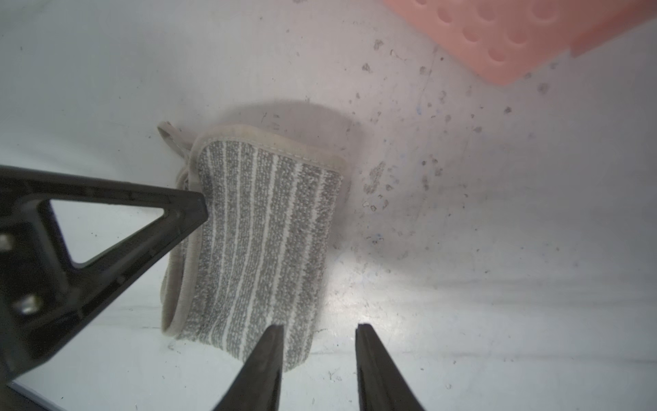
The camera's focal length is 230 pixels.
From the lens, the spot at (572, 157) is about 12 centimeters away.
Measured from the camera, the spot at (369, 158) is 14 centimeters away.
In the real scene, the spot at (253, 243) and the spot at (254, 286) are separated by 3 centimeters, point to point.
From where the picture was taken, the spot at (253, 243) is about 15 centimeters away.
In camera coordinates, the spot at (566, 270) has a depth of 13 centimeters.
